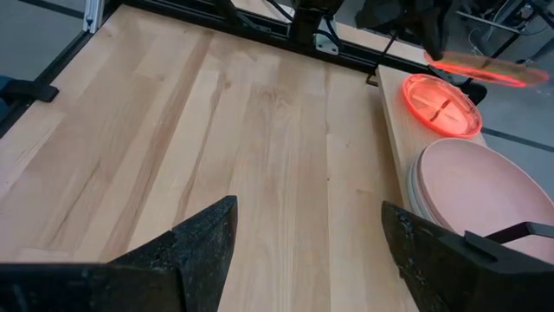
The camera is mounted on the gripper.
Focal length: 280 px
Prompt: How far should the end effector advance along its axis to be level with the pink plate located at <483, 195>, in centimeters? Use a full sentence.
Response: The gripper's remaining advance to be level with the pink plate located at <483, 195> is 24.2 cm.

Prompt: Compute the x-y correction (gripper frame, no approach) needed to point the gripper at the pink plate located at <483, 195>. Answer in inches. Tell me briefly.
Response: Shift 10.6 in right and 4.9 in down.

